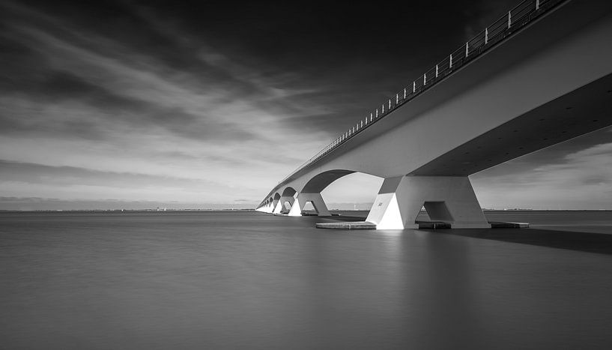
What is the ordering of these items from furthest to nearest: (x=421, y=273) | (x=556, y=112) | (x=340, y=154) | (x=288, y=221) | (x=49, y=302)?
1. (x=288, y=221)
2. (x=340, y=154)
3. (x=556, y=112)
4. (x=421, y=273)
5. (x=49, y=302)

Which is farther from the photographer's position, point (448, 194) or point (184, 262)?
point (448, 194)

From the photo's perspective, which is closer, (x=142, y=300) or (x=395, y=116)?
(x=142, y=300)

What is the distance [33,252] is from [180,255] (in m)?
7.75

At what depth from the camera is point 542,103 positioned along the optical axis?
59.9 ft

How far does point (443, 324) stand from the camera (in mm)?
6848

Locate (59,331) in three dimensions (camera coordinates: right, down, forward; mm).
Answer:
(-3980, 2528, 6707)

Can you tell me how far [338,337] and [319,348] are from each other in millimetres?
571

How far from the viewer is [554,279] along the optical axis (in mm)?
11398

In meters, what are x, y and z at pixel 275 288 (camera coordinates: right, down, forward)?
(-0.77, 2.87, 10.48)

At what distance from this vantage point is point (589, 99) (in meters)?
17.7

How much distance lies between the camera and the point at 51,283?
37.6 ft

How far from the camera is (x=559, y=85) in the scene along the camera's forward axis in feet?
56.5

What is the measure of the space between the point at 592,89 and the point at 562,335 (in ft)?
45.1

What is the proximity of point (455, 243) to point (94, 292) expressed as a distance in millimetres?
18922

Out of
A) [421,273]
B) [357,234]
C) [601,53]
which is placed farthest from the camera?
[357,234]

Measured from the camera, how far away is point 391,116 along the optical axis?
32656 millimetres

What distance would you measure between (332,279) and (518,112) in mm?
13935

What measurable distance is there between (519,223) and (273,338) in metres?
41.4

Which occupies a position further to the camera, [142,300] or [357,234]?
[357,234]

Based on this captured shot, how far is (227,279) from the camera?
12.0 metres

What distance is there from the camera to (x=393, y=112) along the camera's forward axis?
31.8 m

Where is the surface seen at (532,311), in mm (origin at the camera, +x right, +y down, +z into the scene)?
(4289, 2585, 7875)
